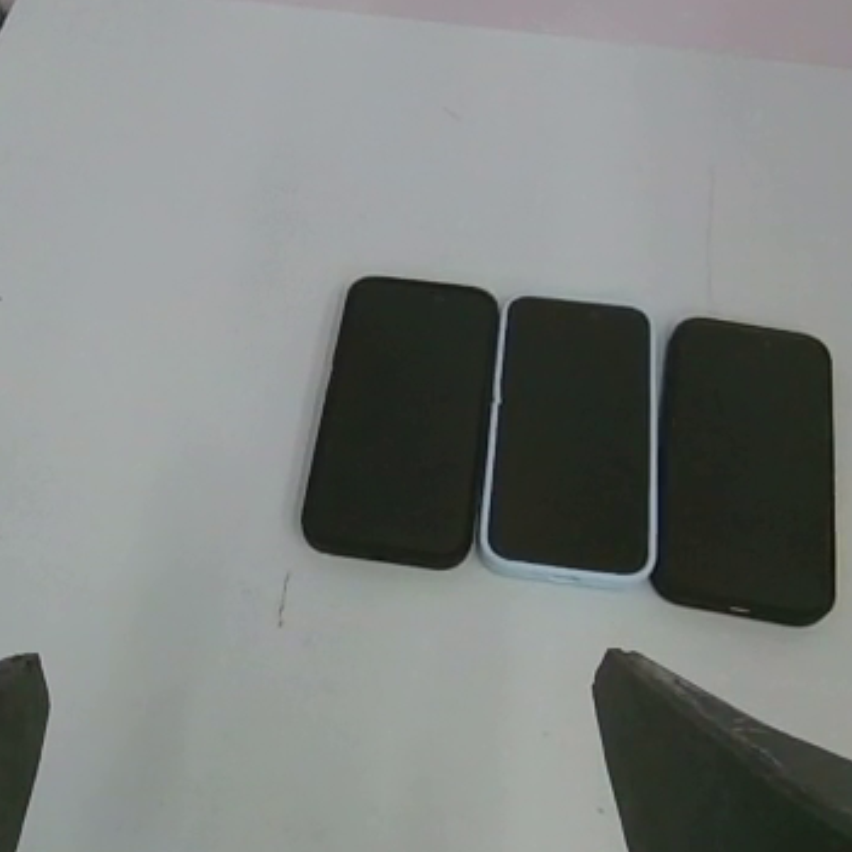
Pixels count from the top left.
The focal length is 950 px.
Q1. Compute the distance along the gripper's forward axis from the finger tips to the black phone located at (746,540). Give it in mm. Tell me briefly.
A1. Around 179mm forward.

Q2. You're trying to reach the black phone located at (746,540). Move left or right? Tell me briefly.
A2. The black phone located at (746,540)? right.

